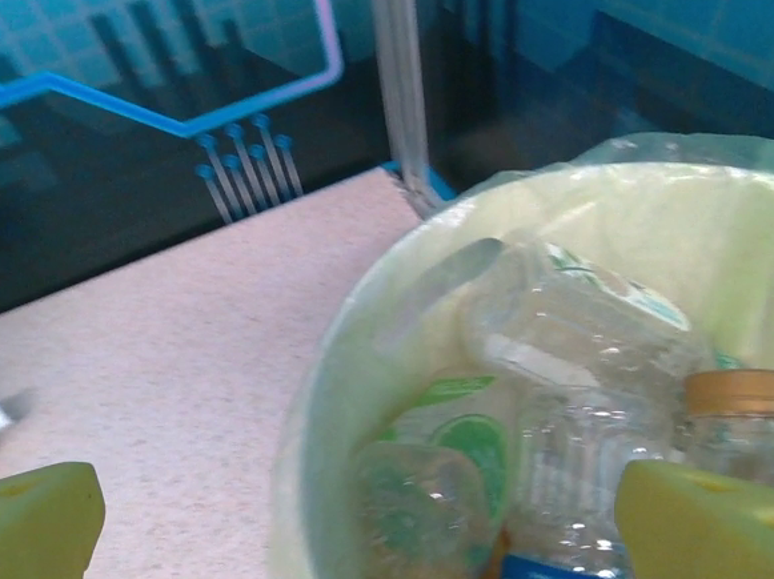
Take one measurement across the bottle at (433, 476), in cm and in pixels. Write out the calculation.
True span ≈ 6.6 cm
Opposite edges: (356, 457), (510, 496)
Span in the image = √((510 − 356)² + (496 − 457)²) = 159 px
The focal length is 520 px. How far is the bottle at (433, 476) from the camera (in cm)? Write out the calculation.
Depth = focal length × true span ÷ span in the image = 520 × 6.6 ÷ 159 = 21.6 cm
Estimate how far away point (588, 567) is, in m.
0.196
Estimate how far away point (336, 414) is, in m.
0.208
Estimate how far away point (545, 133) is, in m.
0.458
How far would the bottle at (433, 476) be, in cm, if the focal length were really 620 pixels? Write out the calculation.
Depth = focal length × true span ÷ span in the image = 620 × 6.6 ÷ 159 = 25.7 cm
